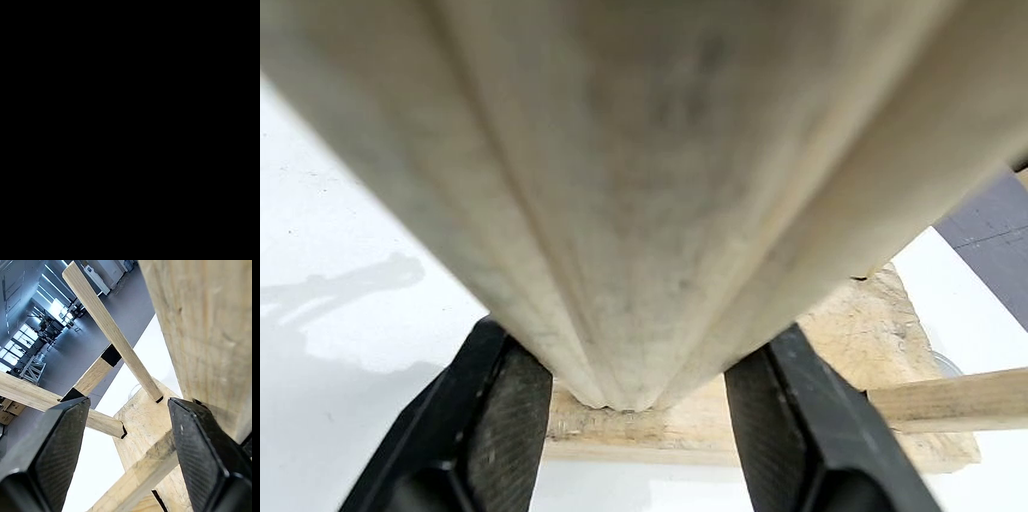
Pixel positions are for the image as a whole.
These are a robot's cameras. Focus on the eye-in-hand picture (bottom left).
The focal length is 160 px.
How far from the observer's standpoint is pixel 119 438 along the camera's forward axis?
289 millimetres

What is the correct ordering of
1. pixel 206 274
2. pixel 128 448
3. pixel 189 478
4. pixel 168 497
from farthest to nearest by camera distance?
pixel 128 448 → pixel 168 497 → pixel 189 478 → pixel 206 274

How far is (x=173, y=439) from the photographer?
0.09 metres

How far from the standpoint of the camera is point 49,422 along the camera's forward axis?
0.214 ft

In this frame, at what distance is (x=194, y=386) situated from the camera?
0.08 meters

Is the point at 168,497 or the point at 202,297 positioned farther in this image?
the point at 168,497

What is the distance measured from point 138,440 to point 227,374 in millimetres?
222

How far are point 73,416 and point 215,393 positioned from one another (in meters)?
0.07

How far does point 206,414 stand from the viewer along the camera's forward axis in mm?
65

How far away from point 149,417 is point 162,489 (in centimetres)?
11.0

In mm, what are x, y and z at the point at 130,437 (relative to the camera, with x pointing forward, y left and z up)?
(274, -7, -91)

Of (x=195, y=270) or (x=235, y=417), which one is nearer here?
(x=195, y=270)

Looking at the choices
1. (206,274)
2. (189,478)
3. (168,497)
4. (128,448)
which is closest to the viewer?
(206,274)

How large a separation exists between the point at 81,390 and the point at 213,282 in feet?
0.74

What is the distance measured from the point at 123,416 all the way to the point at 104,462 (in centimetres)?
9.0

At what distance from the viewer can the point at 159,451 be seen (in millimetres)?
94

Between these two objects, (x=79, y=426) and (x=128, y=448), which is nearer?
(x=79, y=426)

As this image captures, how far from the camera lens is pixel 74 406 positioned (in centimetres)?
8.0

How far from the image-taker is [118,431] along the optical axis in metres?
0.29

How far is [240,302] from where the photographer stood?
0.138 feet

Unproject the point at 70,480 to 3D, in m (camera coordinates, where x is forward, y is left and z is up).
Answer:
(0.074, 0.026, -0.044)

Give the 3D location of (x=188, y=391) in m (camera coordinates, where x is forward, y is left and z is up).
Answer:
(0.088, -0.035, -0.003)

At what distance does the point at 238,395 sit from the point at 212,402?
15 mm
